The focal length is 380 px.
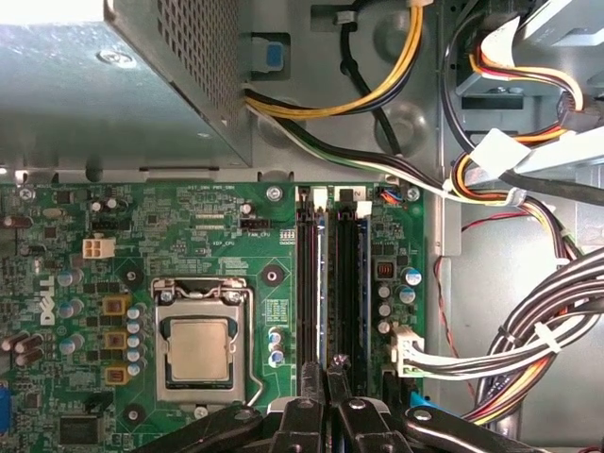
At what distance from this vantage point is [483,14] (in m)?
0.138

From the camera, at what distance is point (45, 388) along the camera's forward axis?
200 mm

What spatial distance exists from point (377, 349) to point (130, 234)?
144 millimetres

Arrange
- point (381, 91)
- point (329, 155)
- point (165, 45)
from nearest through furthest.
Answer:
point (165, 45)
point (381, 91)
point (329, 155)

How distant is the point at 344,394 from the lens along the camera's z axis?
0.110m

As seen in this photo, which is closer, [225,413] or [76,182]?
[225,413]

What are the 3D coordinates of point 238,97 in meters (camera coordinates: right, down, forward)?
(-0.027, -0.059, 0.164)

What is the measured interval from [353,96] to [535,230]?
0.421 feet

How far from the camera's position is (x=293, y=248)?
19.8cm

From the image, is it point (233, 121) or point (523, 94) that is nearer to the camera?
point (233, 121)

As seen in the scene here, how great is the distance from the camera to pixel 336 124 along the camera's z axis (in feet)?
0.683

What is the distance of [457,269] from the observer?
21.1 centimetres

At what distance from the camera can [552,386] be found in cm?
21.7

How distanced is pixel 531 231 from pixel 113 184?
0.234 m

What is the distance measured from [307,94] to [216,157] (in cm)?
7.0

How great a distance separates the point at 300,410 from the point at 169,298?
0.404ft

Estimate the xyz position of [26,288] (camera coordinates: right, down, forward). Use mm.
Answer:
(-148, 31, 200)

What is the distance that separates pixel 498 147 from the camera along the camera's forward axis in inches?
4.81

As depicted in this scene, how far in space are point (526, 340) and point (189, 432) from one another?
0.132 m

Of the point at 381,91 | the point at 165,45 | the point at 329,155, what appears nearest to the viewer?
the point at 165,45

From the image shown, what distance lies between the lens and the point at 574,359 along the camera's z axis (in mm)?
217

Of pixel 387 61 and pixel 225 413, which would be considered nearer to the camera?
pixel 225 413

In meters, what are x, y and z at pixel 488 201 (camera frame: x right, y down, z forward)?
(0.088, -0.014, 0.174)
